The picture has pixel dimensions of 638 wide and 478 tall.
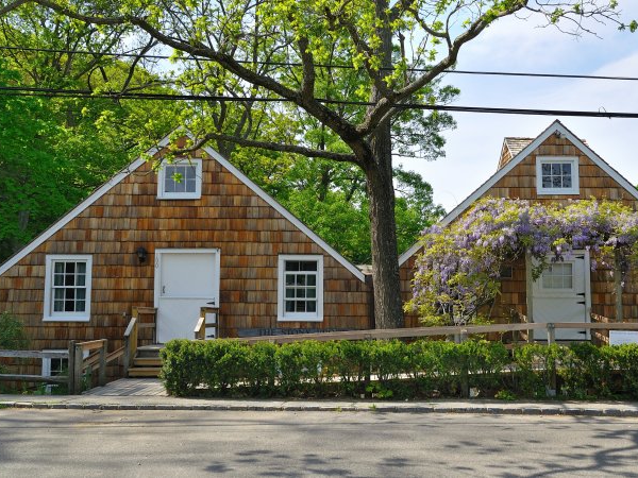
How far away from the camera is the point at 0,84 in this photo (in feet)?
66.2

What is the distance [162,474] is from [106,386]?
7.56 metres

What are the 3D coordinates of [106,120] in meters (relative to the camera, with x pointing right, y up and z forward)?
(-4.08, 2.28, 13.66)

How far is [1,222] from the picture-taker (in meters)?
21.7

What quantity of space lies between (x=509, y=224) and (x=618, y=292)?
8.90ft

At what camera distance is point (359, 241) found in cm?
2600

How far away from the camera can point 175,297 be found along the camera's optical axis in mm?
17210

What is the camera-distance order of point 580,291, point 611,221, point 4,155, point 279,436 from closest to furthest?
point 279,436 < point 611,221 < point 580,291 < point 4,155

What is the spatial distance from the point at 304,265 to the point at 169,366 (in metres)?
5.51

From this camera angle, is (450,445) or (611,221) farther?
(611,221)

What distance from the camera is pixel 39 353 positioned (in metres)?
13.3

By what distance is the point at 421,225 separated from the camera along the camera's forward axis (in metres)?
28.4

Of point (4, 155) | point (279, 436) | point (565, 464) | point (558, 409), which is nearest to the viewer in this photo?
point (565, 464)

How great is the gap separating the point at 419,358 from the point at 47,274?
9.99 meters

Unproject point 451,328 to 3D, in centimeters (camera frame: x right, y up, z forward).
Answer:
(233, -158, 1213)

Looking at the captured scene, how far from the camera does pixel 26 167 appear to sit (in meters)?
21.4

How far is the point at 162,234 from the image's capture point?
17.2m

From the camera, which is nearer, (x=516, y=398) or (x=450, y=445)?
(x=450, y=445)

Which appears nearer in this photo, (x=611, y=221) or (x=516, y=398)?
(x=516, y=398)

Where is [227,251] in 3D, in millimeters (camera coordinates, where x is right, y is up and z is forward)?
(-2235, -298, 17123)

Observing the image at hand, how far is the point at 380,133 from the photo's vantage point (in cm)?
1408

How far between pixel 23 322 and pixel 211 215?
5130 millimetres

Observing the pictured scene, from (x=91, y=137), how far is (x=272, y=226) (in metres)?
10.5
